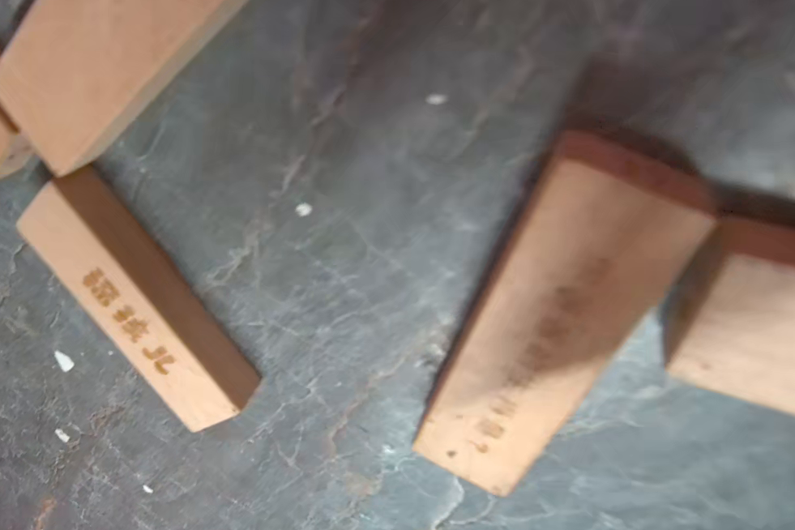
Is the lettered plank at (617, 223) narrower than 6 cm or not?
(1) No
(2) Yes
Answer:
(2)
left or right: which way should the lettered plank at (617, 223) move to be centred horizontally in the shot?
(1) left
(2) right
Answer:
(1)
